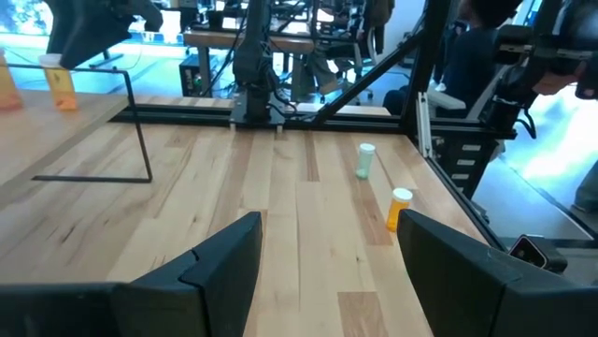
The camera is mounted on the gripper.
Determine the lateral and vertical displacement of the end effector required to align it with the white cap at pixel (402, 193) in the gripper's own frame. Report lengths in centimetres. 12.9 to the right; 11.8 down
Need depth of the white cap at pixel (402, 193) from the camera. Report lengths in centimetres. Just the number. 42.4
